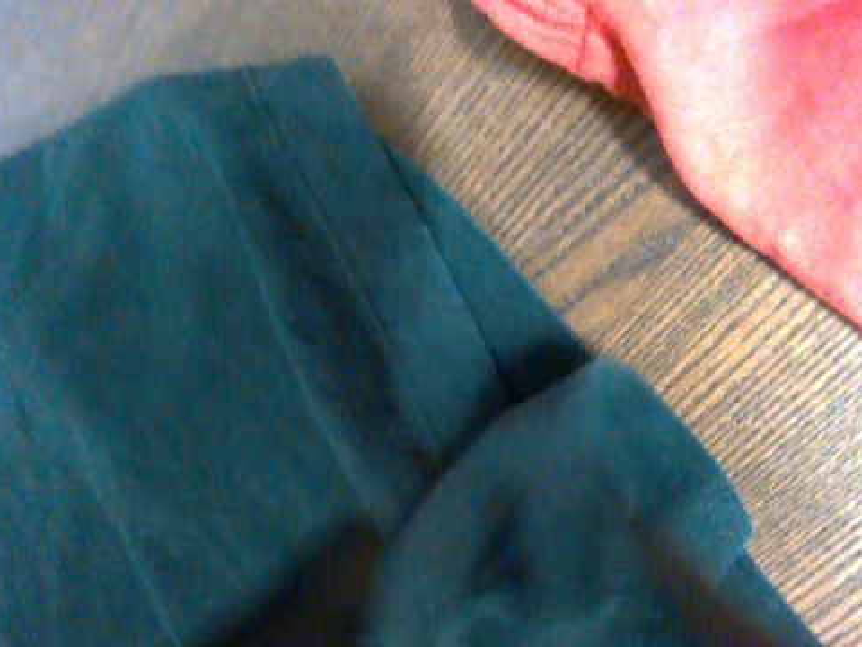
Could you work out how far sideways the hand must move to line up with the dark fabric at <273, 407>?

0.06 m to the left

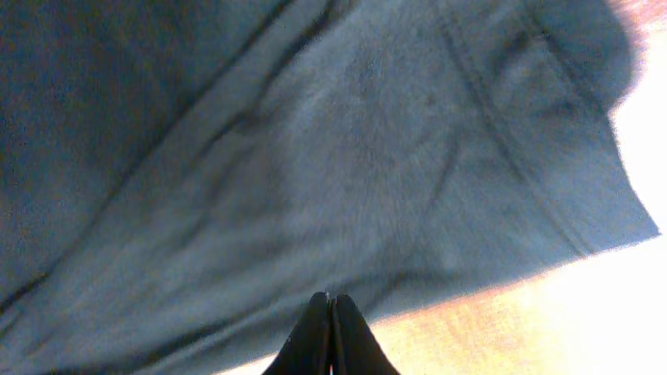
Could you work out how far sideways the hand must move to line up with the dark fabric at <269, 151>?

0.03 m to the left

